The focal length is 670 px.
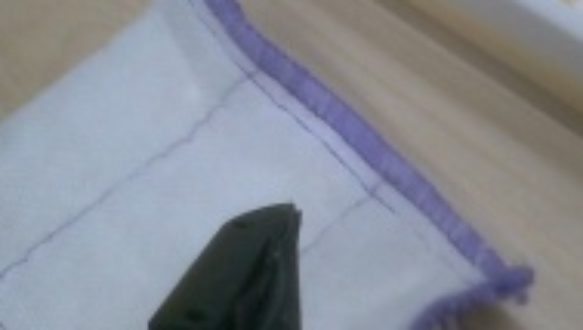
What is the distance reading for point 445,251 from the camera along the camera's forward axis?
5.86 inches

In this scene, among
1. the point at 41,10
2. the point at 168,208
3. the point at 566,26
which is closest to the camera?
the point at 566,26

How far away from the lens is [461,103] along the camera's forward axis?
16.9cm

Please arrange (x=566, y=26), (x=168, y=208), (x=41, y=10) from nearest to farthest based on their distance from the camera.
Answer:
(x=566, y=26)
(x=168, y=208)
(x=41, y=10)

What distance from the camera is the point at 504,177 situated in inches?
6.18

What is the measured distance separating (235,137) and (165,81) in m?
0.029

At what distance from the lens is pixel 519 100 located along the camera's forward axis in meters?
0.166

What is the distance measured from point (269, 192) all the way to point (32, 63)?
0.085 metres

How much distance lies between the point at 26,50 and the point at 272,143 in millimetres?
83

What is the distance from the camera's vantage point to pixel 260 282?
3.12 inches

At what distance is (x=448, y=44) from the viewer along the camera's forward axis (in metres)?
0.178

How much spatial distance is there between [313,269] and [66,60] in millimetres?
98

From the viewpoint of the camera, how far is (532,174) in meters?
0.156

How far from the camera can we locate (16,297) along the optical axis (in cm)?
17.2

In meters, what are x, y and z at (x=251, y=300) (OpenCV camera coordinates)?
(-0.004, 0.015, 0.076)

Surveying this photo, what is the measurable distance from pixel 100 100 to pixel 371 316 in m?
0.097

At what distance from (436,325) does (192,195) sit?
0.070 meters

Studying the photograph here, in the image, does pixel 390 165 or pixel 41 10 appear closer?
pixel 390 165

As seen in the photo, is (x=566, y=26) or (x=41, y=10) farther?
(x=41, y=10)

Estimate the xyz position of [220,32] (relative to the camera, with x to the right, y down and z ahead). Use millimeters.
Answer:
(-18, -36, 190)

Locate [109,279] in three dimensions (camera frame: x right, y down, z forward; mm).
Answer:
(-42, 28, 169)

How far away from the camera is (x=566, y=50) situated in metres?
0.147

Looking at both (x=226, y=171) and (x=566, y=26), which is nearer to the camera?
(x=566, y=26)
